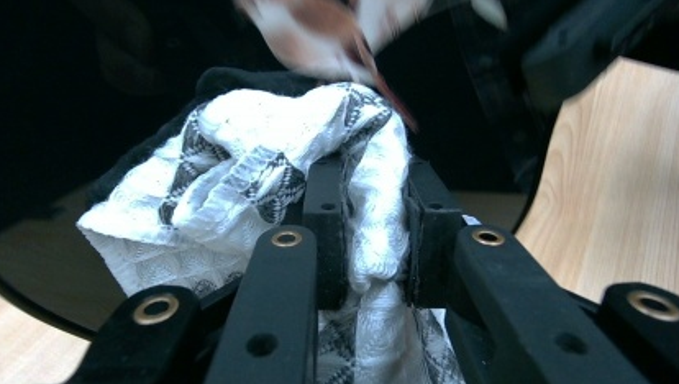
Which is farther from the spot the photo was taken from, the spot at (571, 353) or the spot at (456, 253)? The spot at (456, 253).
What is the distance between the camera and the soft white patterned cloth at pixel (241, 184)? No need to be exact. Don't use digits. Nine centimetres.
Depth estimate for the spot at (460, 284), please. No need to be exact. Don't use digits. Eight centimetres.
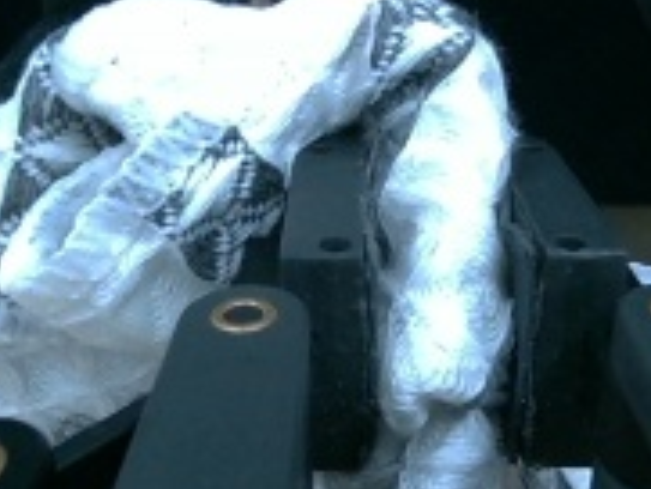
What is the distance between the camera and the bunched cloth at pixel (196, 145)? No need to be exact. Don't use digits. Nine centimetres.
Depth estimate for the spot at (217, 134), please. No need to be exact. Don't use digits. Nine centimetres.
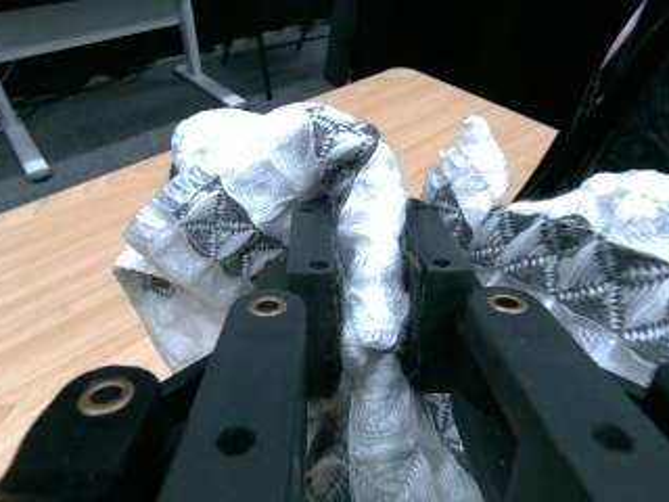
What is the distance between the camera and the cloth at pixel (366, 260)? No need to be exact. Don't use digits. Nine centimetres.
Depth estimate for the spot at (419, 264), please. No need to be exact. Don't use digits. Eight centimetres.
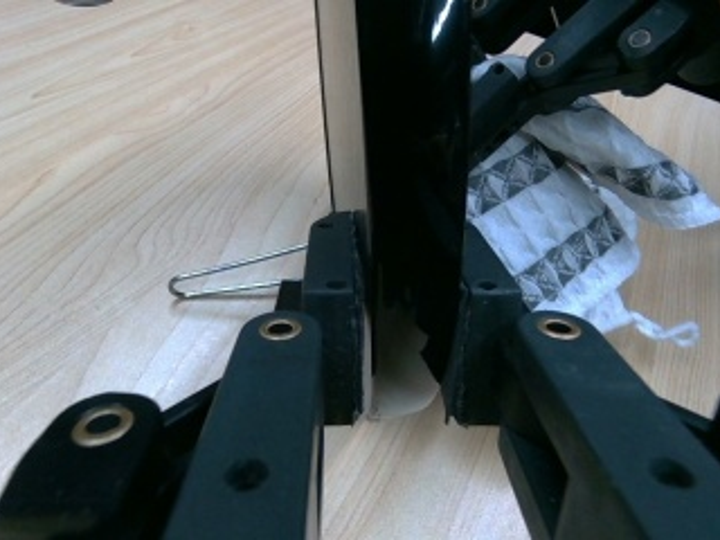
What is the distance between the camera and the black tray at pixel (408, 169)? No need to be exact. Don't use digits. Seven centimetres.
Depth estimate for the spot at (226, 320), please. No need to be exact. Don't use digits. Twenty centimetres.
